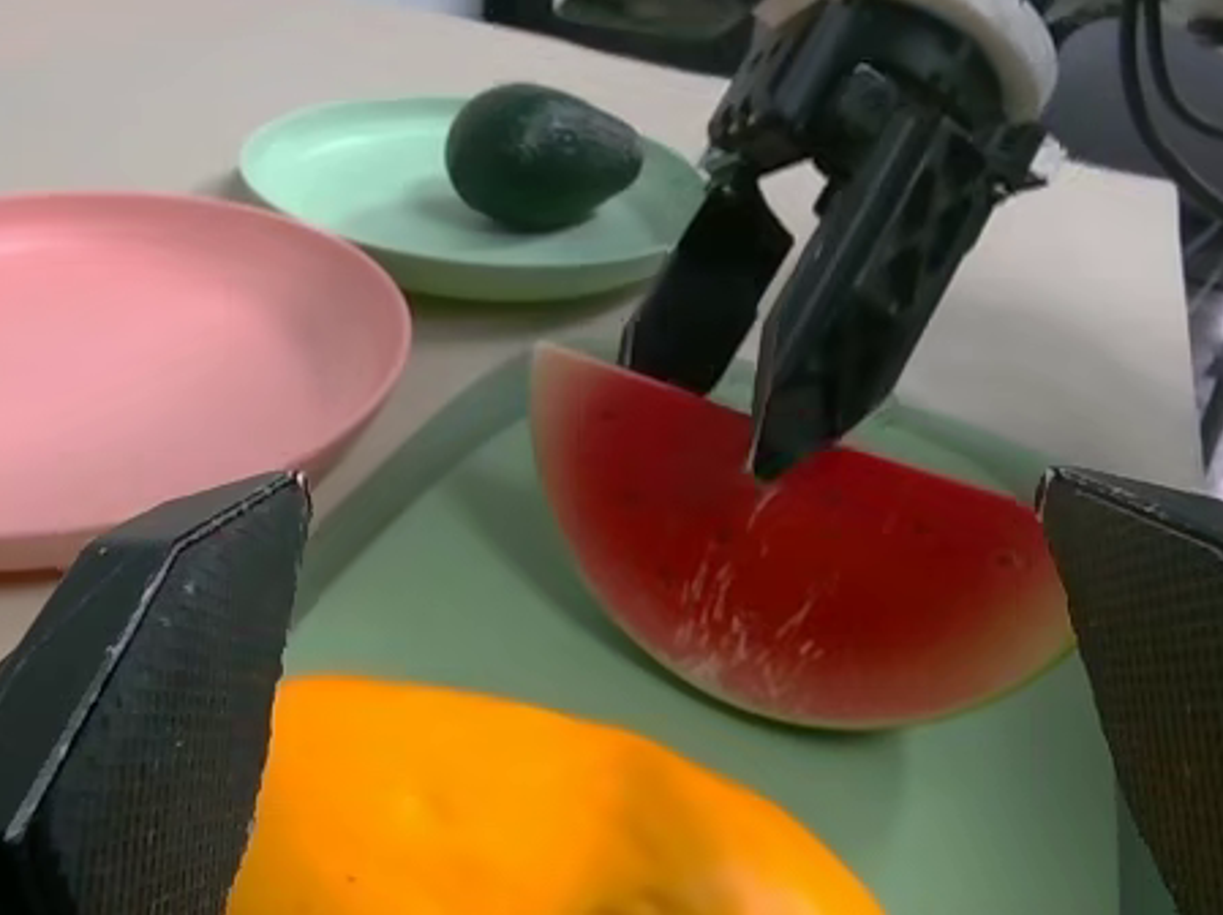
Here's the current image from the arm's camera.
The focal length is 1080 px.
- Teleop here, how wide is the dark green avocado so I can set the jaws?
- 0.064 m.
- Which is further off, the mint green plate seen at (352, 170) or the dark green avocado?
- The mint green plate.
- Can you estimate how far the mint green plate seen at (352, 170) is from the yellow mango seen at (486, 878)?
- 0.380 m.
